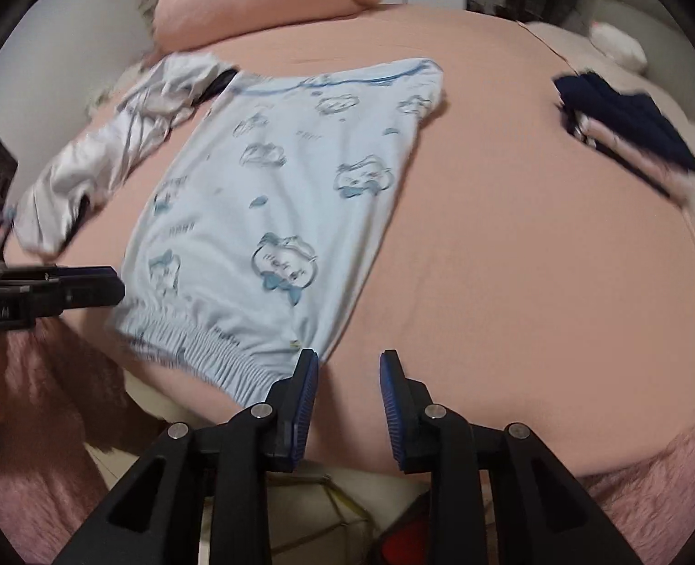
Q1. which one closer to camera, the pink bed seen at (531, 286) or point (140, 237)? Format: JSON
A1. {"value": "pink bed seen at (531, 286)"}

Q2. which one closer to camera, point (522, 349) or point (175, 81)? Format: JSON
A2. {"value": "point (522, 349)"}

Q3. which one closer to camera, point (166, 106) or point (175, 346)? Format: JSON
A3. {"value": "point (175, 346)"}

Q4. which one closer to camera, point (381, 297) or point (485, 78)? Format: JSON
A4. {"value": "point (381, 297)"}

Q5. Can you estimate how far the pink bed seen at (531, 286) is from point (175, 346) in inches? A rough figure will do. Format: JSON
A5. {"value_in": 8}

